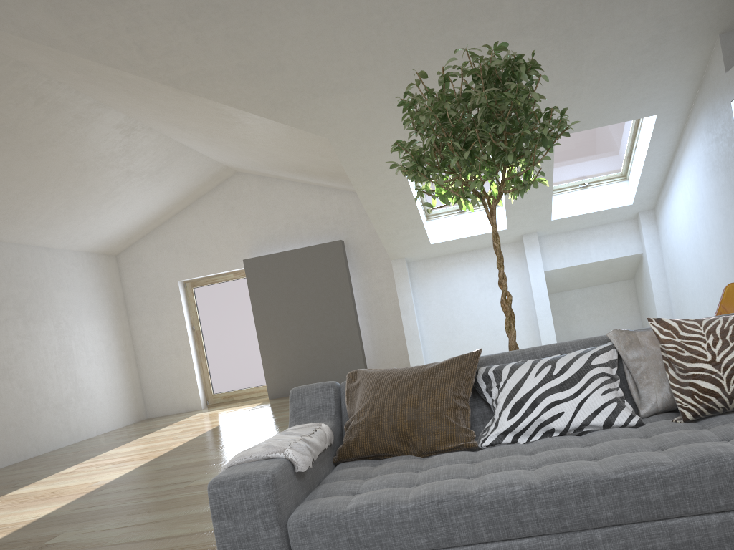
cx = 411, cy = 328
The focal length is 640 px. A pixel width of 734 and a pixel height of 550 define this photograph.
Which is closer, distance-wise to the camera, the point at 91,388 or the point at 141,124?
the point at 141,124

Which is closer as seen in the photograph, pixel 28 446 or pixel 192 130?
pixel 192 130

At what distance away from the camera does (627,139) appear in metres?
7.59

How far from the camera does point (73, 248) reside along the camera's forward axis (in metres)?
9.46

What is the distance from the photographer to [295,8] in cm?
482

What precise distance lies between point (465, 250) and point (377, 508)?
7461 millimetres

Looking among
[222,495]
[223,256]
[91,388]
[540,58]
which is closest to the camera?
[222,495]

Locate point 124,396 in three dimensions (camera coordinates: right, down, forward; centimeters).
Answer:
(-456, 109, 1011)

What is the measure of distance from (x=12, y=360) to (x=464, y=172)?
752 cm

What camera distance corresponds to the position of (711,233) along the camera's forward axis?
21.8 ft

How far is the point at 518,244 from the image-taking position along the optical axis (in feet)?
29.2

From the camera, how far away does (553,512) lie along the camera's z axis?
5.44ft

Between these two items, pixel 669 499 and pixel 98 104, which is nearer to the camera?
pixel 669 499

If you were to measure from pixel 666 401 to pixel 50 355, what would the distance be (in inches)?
342

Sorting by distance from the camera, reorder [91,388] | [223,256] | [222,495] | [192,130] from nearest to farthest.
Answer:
[222,495] → [192,130] → [91,388] → [223,256]

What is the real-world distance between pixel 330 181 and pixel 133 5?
4776 millimetres

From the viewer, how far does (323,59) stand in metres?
5.32

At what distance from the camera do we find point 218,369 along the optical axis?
10.7 metres

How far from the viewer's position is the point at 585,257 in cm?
879

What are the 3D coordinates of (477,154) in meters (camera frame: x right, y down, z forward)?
(0.28, -0.72, 2.64)

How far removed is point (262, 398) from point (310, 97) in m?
5.93

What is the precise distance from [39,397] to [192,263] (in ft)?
10.4

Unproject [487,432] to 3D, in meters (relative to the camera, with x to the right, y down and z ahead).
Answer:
(0.26, 0.36, 2.18)
